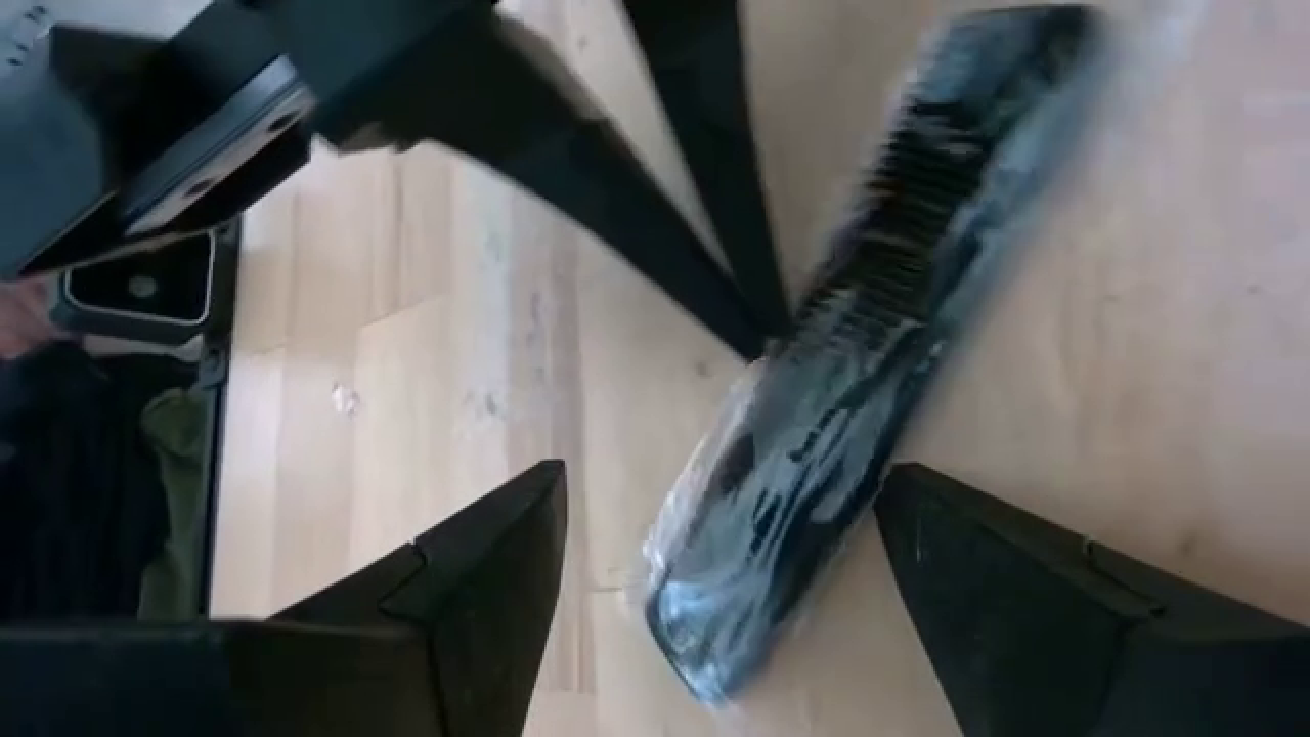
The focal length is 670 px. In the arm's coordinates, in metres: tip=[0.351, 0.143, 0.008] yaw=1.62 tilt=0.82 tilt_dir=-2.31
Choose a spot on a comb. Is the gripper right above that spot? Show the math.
Comb: pixel (860, 389)
Going straight down, the gripper lands at: (730, 487)
Offset right in the picture ≈ 0.023 m
Offset up in the picture ≈ 0.015 m
Picture right, in the arm's axes = (cos(yaw), sin(yaw)) = (cos(1.62), sin(1.62)) = (-0.049, 0.999)
Picture up, in the arm's axes = (-sin(yaw), cos(yaw)) = (-0.999, -0.049)
Move = offset right · picture right + offset up · picture up = 0.023 · (-0.049, 0.999) + 0.015 · (-0.999, -0.049) = (-0.016, 0.022) m
New position = tip + move = (0.351, 0.143) + (-0.016, 0.022) = (0.335, 0.165) m
Distance to move = √((-0.016)² + 0.022²) = 0.027 m
Lined up (within 0.02 m)? 0.027 ≥ 0.02, so no
